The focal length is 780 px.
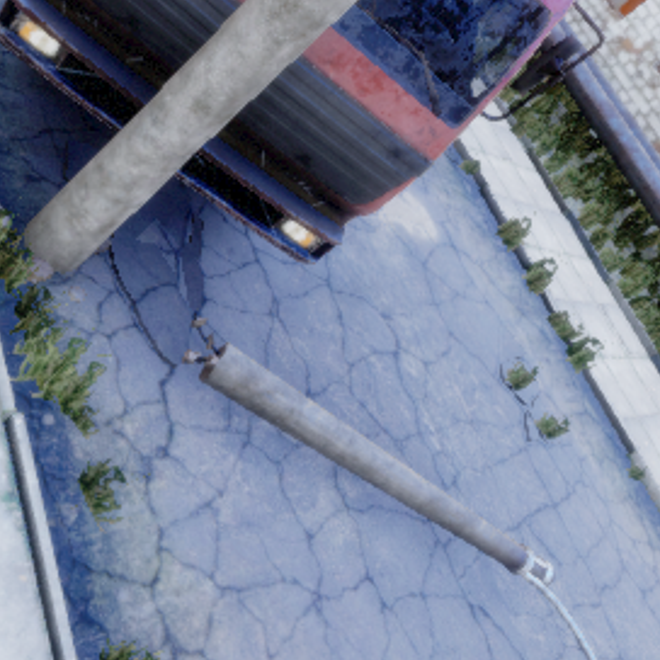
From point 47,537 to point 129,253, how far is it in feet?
8.52

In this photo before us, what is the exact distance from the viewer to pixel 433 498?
703cm

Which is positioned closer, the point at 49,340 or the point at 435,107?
the point at 49,340

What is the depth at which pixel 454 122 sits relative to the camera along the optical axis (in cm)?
540

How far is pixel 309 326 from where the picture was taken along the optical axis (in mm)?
7558

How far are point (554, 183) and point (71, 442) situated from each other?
483 inches

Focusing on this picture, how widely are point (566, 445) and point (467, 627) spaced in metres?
3.78

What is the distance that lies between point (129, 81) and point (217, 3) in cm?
84

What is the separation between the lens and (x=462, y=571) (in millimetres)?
7301

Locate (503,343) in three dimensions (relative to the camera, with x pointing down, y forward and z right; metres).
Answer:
(0.15, 10.36, 2.15)

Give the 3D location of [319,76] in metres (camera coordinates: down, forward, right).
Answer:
(-1.65, 5.01, -0.09)

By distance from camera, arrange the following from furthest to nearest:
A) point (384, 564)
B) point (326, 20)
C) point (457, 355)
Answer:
point (457, 355) → point (384, 564) → point (326, 20)

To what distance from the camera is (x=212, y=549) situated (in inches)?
212

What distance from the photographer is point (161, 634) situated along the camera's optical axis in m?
4.78

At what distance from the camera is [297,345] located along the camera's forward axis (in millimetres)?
7263

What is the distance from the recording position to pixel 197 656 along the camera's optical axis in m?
4.90

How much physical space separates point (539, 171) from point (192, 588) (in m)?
12.4

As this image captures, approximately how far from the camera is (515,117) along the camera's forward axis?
15.8 m

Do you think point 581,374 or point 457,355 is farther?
point 581,374

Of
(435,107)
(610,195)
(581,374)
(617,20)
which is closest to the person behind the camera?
(435,107)

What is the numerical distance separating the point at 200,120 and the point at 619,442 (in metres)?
8.72

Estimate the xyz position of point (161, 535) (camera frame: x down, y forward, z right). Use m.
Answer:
(1.36, 5.14, -1.15)

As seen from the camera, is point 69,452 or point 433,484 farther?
point 433,484
